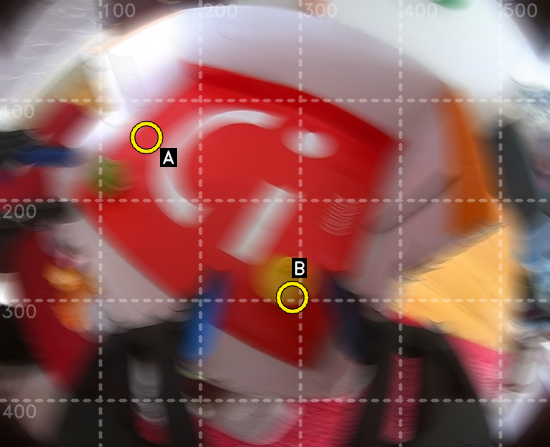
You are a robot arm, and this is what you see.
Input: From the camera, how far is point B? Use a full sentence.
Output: As far as I can tell, point B is 131 mm from the camera.
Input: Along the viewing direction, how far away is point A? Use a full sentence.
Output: The camera is separated from point A by 181 mm.
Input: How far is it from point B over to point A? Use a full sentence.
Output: Between point B and point A, the distance is 205 mm.
